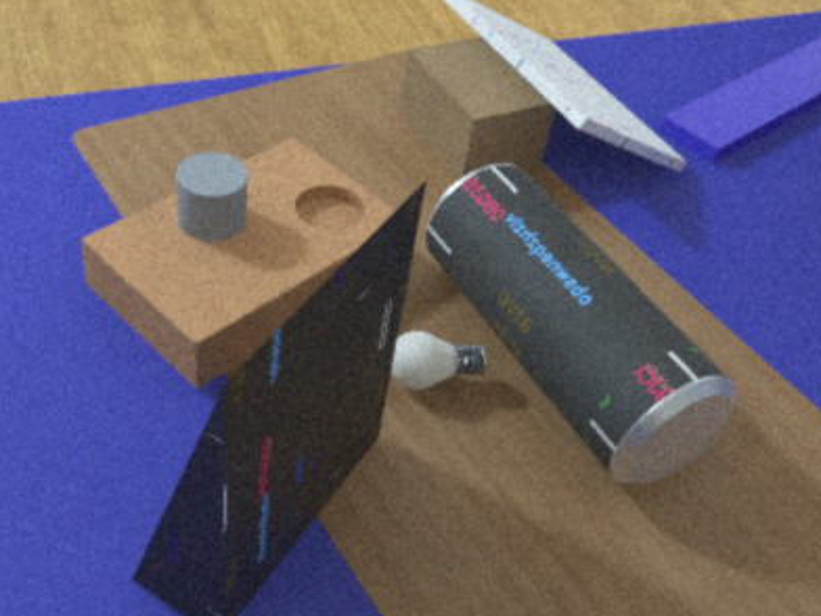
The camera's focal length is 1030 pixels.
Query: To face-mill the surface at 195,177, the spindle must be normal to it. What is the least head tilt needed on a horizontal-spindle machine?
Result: 90°
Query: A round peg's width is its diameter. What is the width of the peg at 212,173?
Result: 2.8 centimeters
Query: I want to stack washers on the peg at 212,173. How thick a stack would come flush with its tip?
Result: 2.4 centimeters
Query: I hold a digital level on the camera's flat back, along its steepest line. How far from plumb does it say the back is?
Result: 44°
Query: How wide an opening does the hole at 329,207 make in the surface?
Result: 3.0 centimeters
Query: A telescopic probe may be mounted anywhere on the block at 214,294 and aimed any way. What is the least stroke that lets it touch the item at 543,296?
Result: 0.9 centimeters
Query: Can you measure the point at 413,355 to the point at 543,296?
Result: 5.3 centimeters
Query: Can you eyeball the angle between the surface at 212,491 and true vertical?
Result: 0°
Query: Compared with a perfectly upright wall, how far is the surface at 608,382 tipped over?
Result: 39°
